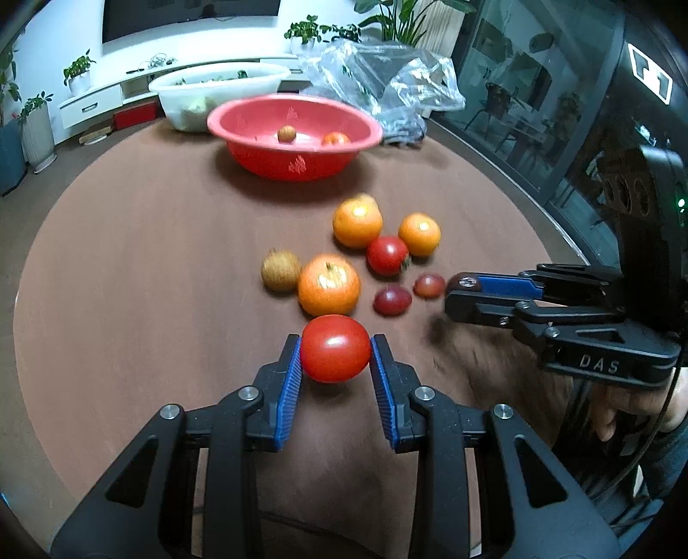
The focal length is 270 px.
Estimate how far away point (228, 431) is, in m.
0.059
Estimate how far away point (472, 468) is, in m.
0.111
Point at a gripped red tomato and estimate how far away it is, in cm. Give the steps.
Position in the image: (334, 347)
Edge pixels: (300, 349), (370, 349)
Size in the image = 370 - 300 = 70 px
Physical size ≈ 3.0 cm
Distance from the camera = focal length · physical size / size in the image = 270 · 3.0 / 70 = 11.6 cm
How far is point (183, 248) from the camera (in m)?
0.186
